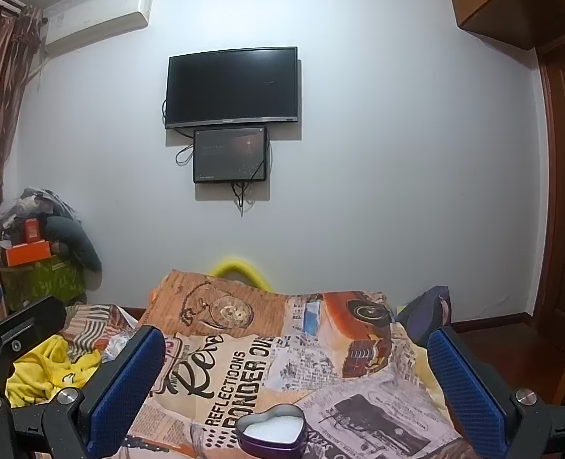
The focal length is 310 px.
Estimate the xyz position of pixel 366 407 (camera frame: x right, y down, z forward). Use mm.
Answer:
(134, 287, 429)

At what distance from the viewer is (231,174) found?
1.58 metres

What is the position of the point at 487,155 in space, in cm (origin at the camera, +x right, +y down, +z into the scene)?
(126.9, -48.1, 159.3)

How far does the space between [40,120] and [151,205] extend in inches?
46.45

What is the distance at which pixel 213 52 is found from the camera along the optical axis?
4.906ft

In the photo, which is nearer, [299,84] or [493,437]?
[493,437]

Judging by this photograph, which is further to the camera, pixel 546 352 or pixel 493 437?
pixel 546 352

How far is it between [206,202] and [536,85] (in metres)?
2.40

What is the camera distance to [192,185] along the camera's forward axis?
65.73 inches

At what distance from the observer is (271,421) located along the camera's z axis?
39.2 centimetres

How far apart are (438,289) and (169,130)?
1739 mm

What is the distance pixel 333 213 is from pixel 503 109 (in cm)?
137.5

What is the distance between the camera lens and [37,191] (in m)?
1.46

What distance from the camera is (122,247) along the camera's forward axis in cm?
172.1

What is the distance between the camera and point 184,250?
171.9cm

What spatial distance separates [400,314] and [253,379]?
1316 millimetres

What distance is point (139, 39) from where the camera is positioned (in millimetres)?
1553

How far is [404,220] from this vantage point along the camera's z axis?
1664mm

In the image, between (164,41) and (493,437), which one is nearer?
(493,437)

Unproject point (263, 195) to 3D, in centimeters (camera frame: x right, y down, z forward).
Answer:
(-10.2, -18.4, 166.8)

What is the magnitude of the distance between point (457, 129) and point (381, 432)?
1.76 m
